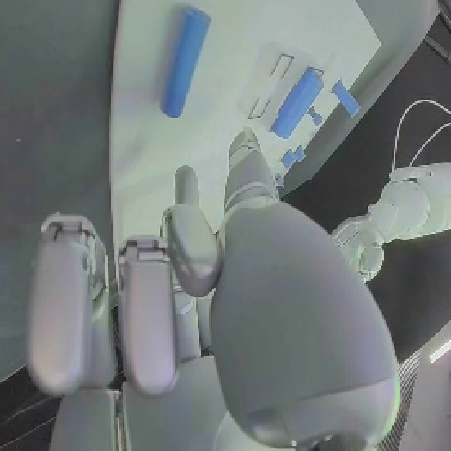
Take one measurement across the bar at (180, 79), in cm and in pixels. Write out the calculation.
Real span ≈ 5.0 cm
Endpoints: (171, 117), (198, 9)
Apparent span = √((198 - 171)² + (117 - 9)²) = 111 px
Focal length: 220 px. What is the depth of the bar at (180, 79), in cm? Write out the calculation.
Depth = focal length · real span / apparent span = 220 · 5.0 / 111 = 9.9 cm
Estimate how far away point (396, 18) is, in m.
0.23
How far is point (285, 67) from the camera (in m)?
0.16
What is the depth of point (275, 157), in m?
0.33
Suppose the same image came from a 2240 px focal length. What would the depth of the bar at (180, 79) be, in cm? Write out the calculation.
Depth = focal length · real span / apparent span = 2240 · 5.0 / 111 = 100.9 cm
